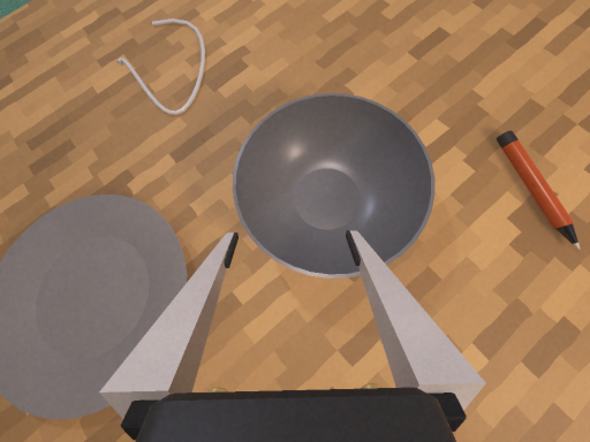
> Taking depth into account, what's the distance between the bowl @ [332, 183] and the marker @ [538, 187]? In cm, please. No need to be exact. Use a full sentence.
The Euclidean distance from the bowl @ [332, 183] to the marker @ [538, 187] measures 20 cm.
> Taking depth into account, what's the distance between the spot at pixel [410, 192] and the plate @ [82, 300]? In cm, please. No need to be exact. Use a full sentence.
The Euclidean distance from the spot at pixel [410, 192] to the plate @ [82, 300] measures 35 cm.
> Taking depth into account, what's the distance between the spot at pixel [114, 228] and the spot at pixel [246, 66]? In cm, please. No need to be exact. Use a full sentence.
The Euclidean distance from the spot at pixel [114, 228] to the spot at pixel [246, 66] measures 26 cm.
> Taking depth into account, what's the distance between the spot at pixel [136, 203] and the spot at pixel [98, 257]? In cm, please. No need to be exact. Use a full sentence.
The Euclidean distance from the spot at pixel [136, 203] to the spot at pixel [98, 257] measures 7 cm.
